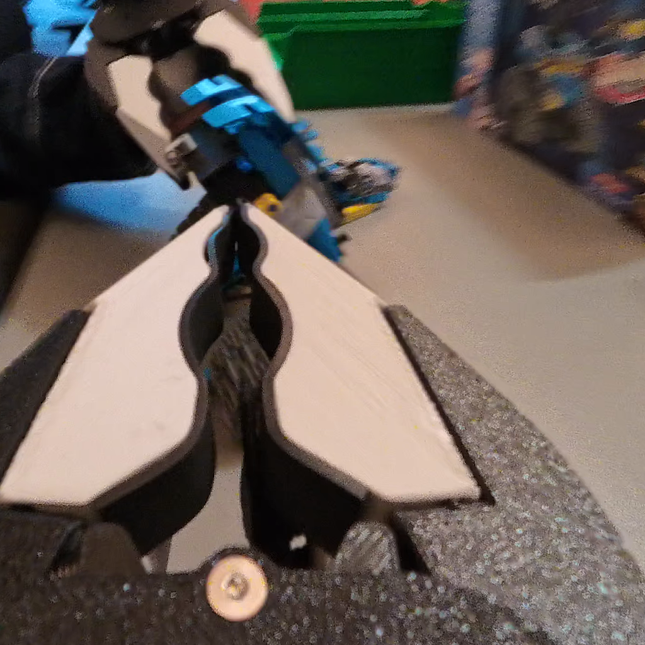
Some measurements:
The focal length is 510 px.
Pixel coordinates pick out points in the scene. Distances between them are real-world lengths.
What's the length of the vector from the spot at pixel (186, 153) to the spot at pixel (84, 640)? No need to be exact. Answer: 21 cm
What's the length of the vector from the spot at pixel (29, 369) to the spot at pixel (233, 369)? No need to be exact. Answer: 18 cm
What's the length of the vector from the spot at pixel (118, 222) to the spot at pixel (178, 557)? No need to be exact. Answer: 29 cm
Looking at this photo, what's the depth of the spot at pixel (233, 369)? No need to be exact. Answer: 26 cm
is the spot at pixel (118, 222) further away than 20 cm from cam
Return a boolean. Answer: true
Are the camera and the spot at pixel (29, 369) less than 3.6 cm apart? Return a boolean. Answer: false
